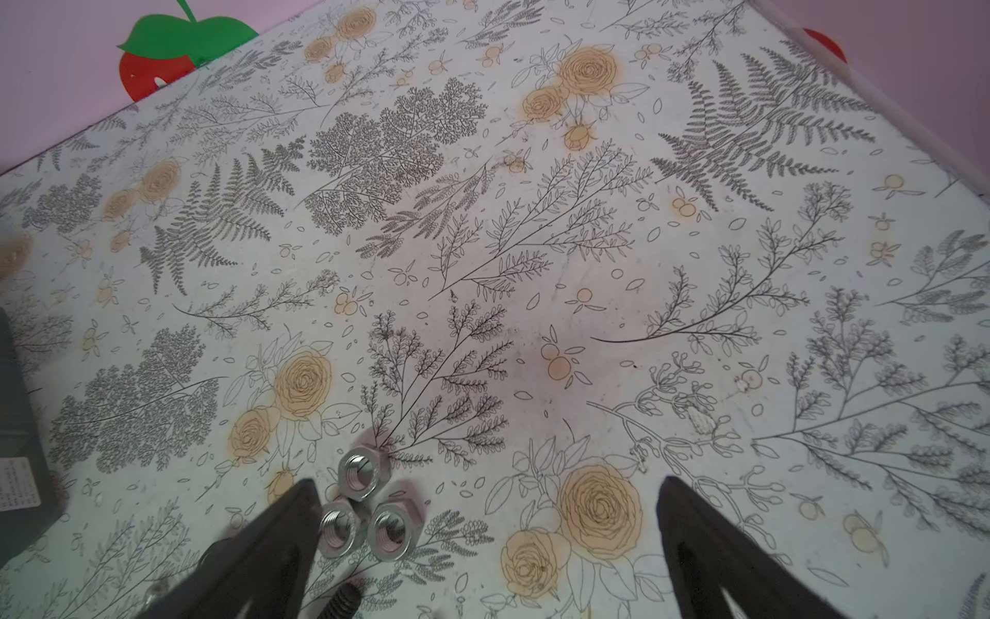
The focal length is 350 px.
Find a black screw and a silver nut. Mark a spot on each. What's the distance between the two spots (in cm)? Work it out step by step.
Black screw: at (348, 594), depth: about 17.0 cm
Silver nut: at (397, 521), depth: about 18.1 cm
Difference across the image: about 3.4 cm
Depth difference = 18.1 - 17.0 = 1.1 cm
Straight-line distance = sqrt(difference across the image^2 + depth difference^2) = sqrt(3.4^2 + 1.1^2) = 3.6 cm
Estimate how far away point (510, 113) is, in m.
0.257
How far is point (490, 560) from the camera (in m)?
0.171
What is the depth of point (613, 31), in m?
0.263
